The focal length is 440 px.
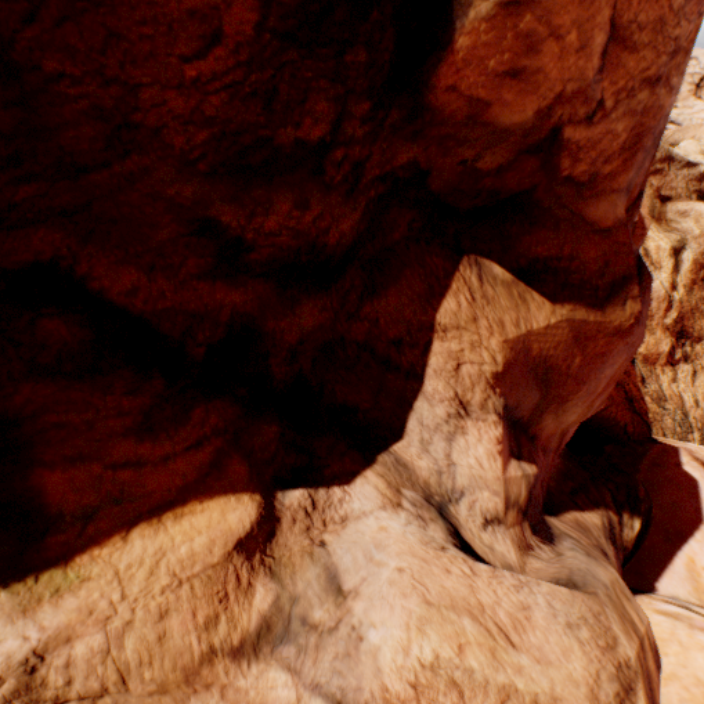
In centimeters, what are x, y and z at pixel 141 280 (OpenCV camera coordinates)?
(-148, -51, 300)

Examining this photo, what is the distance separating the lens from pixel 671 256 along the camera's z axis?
13704 mm

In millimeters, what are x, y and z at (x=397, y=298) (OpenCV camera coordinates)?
(388, -478, 3913)

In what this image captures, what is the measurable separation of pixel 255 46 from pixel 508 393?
133 inches

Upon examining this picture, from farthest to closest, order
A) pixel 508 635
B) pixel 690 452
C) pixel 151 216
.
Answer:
pixel 690 452 → pixel 151 216 → pixel 508 635

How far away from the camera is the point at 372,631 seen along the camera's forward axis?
100 inches

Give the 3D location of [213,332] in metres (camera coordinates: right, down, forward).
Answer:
(-1.04, -0.15, 3.22)

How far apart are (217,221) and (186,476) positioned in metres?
1.86

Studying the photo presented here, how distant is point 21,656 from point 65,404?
121cm

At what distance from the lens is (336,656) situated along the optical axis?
2.48 meters

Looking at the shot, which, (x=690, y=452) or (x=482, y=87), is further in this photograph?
(x=690, y=452)

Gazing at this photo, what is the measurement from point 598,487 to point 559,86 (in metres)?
5.10

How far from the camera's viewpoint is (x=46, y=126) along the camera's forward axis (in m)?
2.73

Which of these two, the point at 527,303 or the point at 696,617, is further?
the point at 696,617

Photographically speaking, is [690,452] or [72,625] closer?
[72,625]

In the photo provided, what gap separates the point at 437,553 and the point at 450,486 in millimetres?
706

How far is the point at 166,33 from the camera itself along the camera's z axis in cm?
276

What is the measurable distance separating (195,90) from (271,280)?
55.9 inches

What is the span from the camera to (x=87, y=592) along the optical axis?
223 cm

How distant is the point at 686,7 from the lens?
4.73 metres

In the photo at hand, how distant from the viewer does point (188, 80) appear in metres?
2.92

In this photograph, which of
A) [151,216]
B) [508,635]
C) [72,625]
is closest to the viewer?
[72,625]

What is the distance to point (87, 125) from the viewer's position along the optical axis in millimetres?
2790
